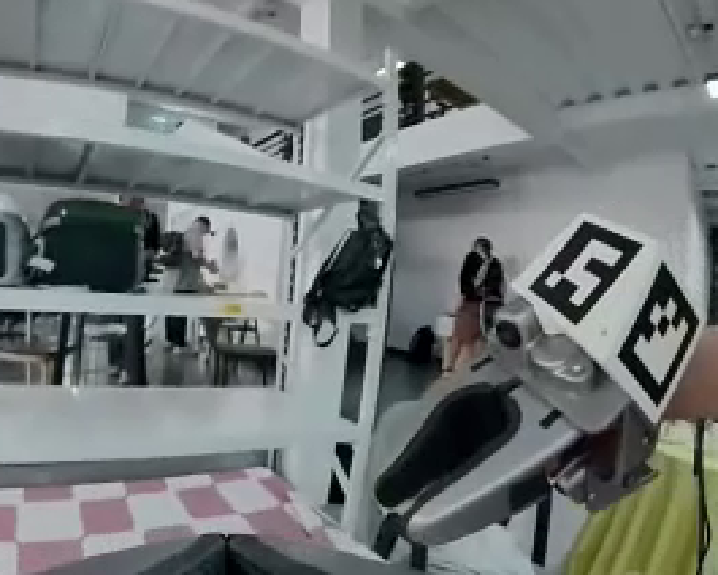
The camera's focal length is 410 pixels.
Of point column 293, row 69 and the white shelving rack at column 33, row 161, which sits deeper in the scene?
point column 293, row 69
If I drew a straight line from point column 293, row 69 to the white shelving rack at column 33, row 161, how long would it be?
0.93 m
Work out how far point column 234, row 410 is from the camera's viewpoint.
1.39 m
